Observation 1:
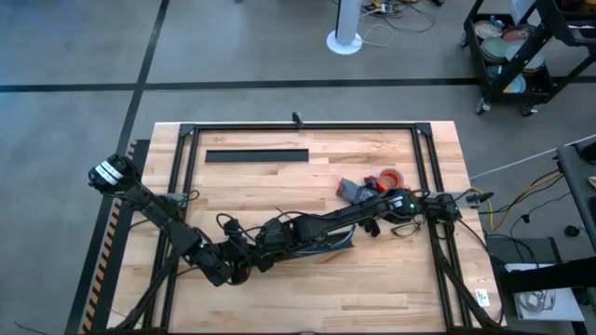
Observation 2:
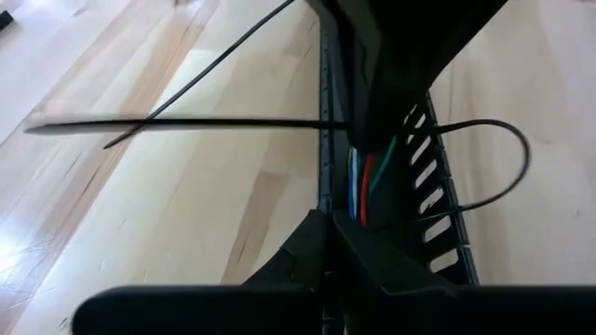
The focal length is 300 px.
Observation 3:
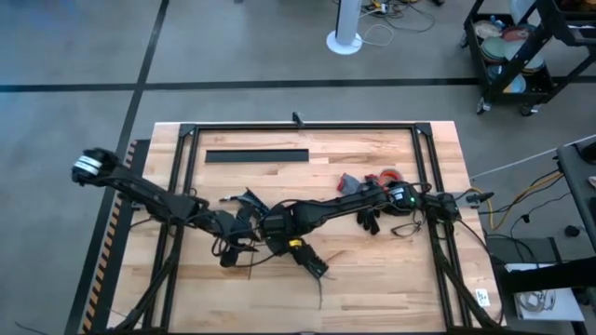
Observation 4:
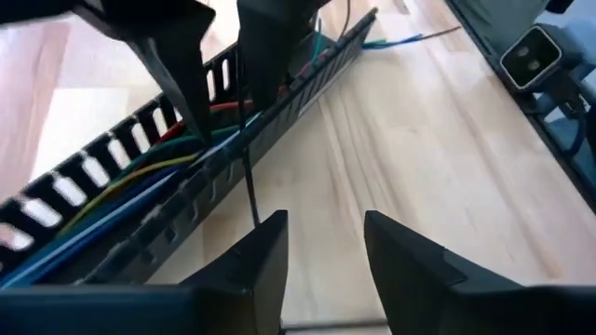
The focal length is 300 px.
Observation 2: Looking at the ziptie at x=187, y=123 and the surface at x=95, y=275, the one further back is the ziptie at x=187, y=123.
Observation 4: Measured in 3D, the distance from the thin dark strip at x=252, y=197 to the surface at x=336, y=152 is 7.4 cm.
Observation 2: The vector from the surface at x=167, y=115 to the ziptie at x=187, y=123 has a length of 1.9 cm.
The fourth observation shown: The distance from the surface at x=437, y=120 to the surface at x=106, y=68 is 27.1 cm.
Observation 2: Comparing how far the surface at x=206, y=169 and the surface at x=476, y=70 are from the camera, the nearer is the surface at x=206, y=169.
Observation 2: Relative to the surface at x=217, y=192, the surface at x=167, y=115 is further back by 3.5 cm.
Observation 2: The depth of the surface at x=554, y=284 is 15.3 cm.
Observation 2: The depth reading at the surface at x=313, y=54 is 24.7 cm.
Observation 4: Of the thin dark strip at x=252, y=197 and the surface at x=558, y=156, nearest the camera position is the thin dark strip at x=252, y=197.
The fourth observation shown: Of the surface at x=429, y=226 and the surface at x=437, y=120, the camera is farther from the surface at x=437, y=120.
